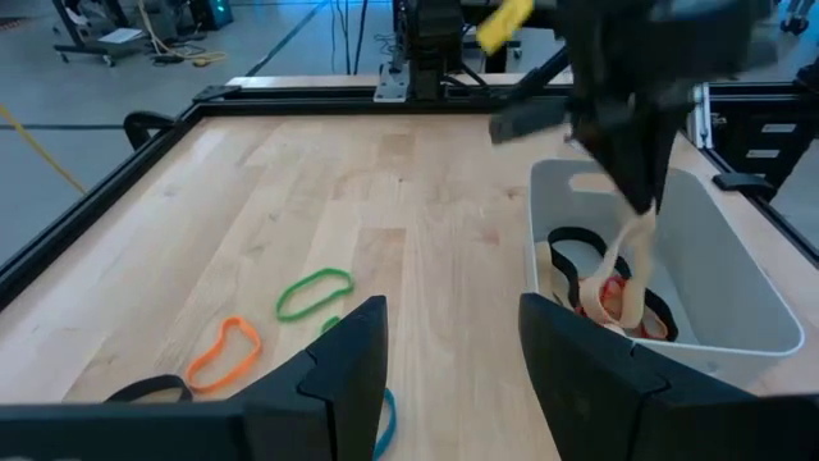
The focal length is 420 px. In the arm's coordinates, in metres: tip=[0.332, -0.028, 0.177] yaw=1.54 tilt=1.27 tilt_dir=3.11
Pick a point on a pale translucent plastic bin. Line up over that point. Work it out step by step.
Pale translucent plastic bin: pixel (740, 331)
Spot straight below the gripper: below the image
Gap right in the image ≈ 0.200 m
Gap up in the image ≈ 0.096 m
Image right, in the arm's axes = (cos(yaw), sin(yaw)) = (cos(1.54), sin(1.54)) = (0.031, 1.000)
Image up, in the arm's axes = (-sin(yaw), cos(yaw)) = (-1.000, 0.031)
Move = gap right × image right + gap up × image up = 0.200 × (0.031, 1.000) + 0.096 × (-1.000, 0.031) = (-0.090, 0.203) m
Target = tip + move = (0.332, -0.028) + (-0.090, 0.203) = (0.242, 0.175) m
Length of the move = √((-0.090)² + 0.203²) = 0.222 m
Lined up before the move (within 0.02 m)? 0.222 ≥ 0.02, so no
